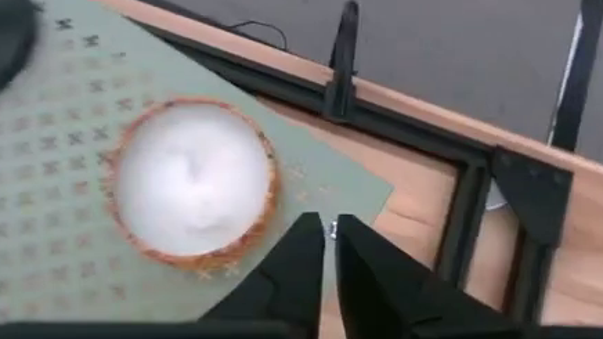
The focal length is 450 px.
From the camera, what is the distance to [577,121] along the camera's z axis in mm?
1233

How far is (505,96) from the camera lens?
1257 millimetres

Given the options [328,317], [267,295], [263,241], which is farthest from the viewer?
[328,317]

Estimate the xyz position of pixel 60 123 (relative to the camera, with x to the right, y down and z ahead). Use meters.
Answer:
(-0.107, -0.020, 0.194)

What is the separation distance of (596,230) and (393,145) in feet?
0.569

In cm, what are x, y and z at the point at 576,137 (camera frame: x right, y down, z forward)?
(73.8, -8.6, 122.3)

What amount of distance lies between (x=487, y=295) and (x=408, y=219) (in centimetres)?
7.9

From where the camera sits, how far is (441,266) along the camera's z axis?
32.8 cm

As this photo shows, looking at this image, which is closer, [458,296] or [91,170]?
[458,296]

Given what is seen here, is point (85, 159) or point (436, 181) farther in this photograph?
point (436, 181)

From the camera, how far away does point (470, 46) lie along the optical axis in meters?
1.299

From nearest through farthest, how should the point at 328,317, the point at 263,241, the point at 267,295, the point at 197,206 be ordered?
1. the point at 267,295
2. the point at 197,206
3. the point at 263,241
4. the point at 328,317

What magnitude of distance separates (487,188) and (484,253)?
4.8 centimetres

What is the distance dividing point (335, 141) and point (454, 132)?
93mm

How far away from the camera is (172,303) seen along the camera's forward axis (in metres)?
0.181

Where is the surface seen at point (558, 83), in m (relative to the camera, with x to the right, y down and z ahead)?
(0.714, -0.240, 1.259)

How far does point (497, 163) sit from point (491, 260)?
2.84 inches

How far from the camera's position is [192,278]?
0.602 feet

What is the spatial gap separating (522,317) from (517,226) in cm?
6.6

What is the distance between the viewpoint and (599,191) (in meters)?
0.366

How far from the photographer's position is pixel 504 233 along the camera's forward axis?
0.343 m

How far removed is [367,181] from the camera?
0.195 meters

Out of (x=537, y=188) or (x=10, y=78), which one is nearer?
(x=10, y=78)
